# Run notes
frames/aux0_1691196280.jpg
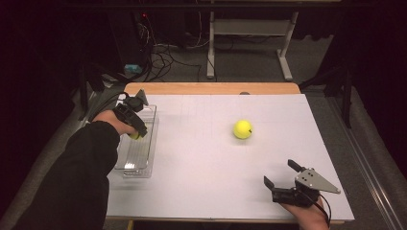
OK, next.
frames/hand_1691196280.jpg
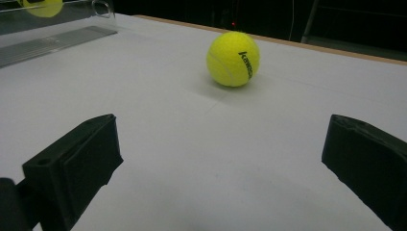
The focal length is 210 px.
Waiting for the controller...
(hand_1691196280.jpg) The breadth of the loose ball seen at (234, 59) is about 6 centimetres.
